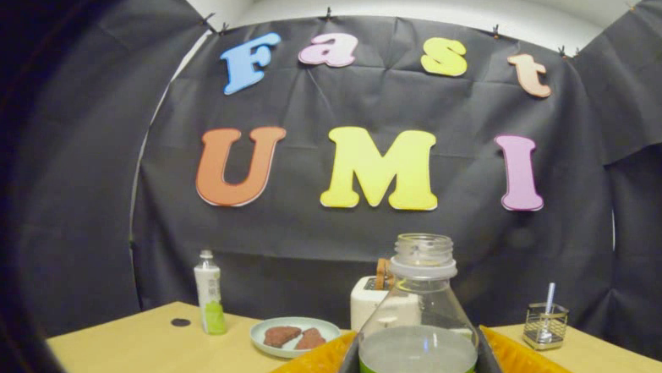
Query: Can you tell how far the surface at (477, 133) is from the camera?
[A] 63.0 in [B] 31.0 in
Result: B
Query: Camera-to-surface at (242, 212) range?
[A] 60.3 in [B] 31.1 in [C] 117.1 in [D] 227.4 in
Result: B
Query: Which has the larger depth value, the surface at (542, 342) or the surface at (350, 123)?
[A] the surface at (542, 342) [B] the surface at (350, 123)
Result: B
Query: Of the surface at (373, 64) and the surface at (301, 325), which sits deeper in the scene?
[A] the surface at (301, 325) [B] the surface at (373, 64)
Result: B
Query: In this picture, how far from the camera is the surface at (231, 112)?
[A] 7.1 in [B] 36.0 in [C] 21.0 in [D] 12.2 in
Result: B
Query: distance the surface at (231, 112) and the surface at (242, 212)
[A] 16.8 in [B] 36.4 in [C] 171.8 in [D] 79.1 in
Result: A
